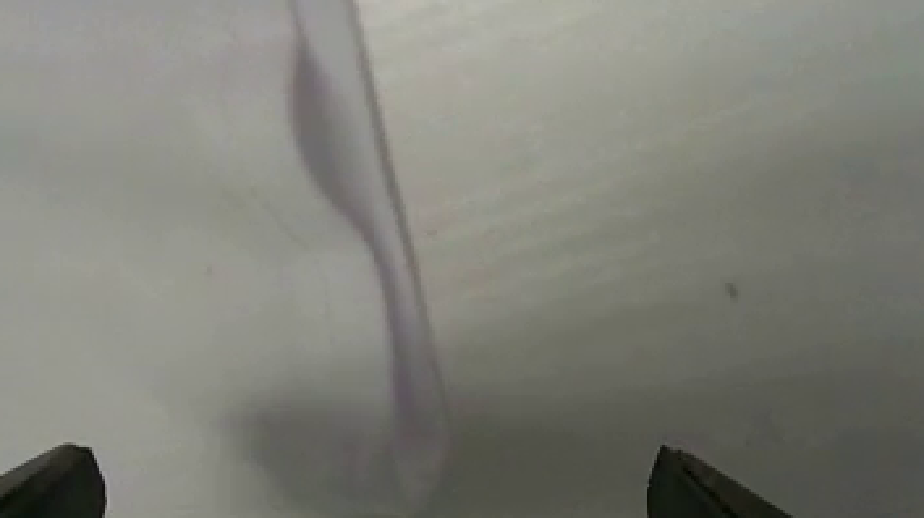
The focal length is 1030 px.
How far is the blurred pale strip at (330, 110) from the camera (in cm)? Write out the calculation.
Physical span ≈ 1.5 cm
Edge pixels: (291, 119), (375, 100)
Apparent span = √((375 − 291)² + (119 − 100)²) = 86 px
Depth = focal length × physical span ÷ apparent span = 1030 × 1.5 ÷ 86 = 18.0 cm
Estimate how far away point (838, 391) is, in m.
0.169
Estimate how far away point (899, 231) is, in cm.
16.0
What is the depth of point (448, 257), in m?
0.176
